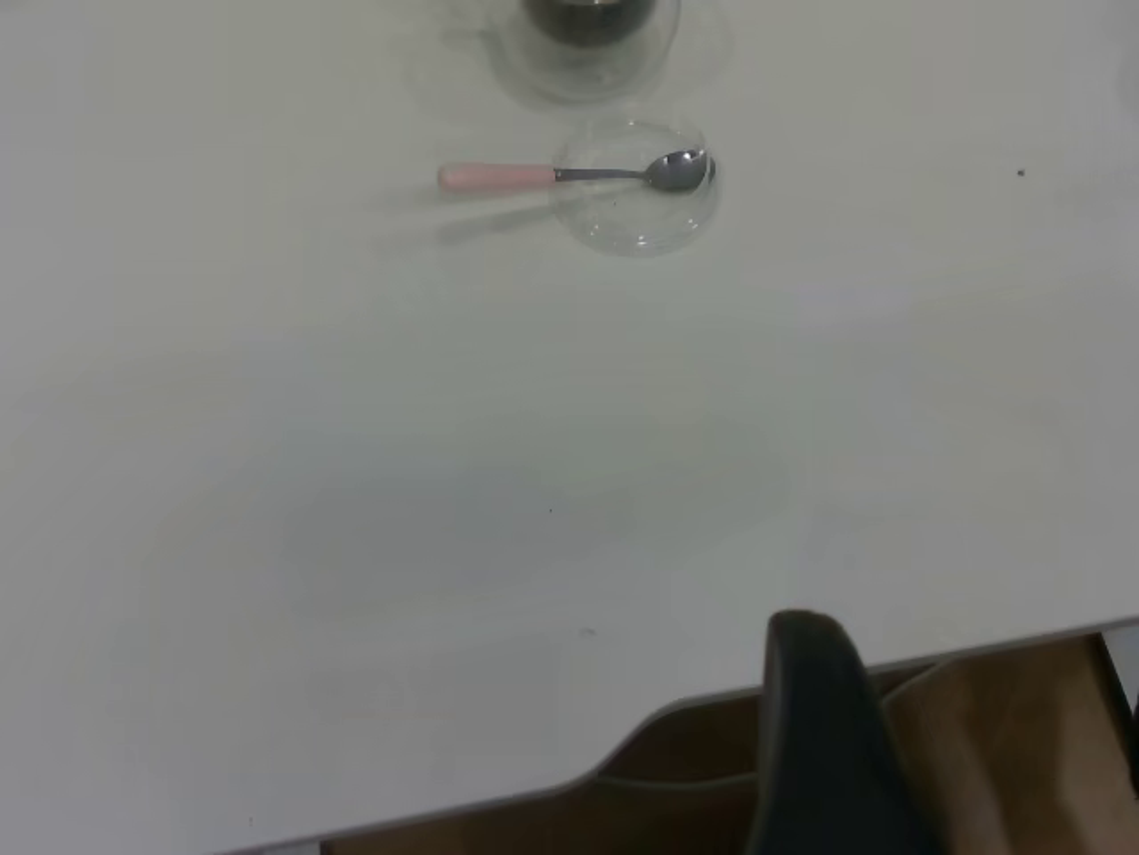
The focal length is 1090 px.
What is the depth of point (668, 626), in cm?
47.3
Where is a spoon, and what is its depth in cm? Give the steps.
Location: (673, 173)
Opposite edges: (438, 171), (714, 171)
Size in pixels = 714 - 438 = 276 px
Physical size ≈ 14.5 cm
Distance = focal length × physical size / size in pixels = 1090 × 14.5 / 276 = 57.3 cm
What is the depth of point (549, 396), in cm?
52.1
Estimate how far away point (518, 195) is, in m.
0.571
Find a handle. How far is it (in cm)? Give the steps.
Location: (456, 177)
Opposite edges: (438, 178), (554, 178)
Size in pixels = 554 - 438 = 116 px
Physical size ≈ 6.0 cm
Distance = focal length × physical size / size in pixels = 1090 × 6.0 / 116 = 56.4 cm
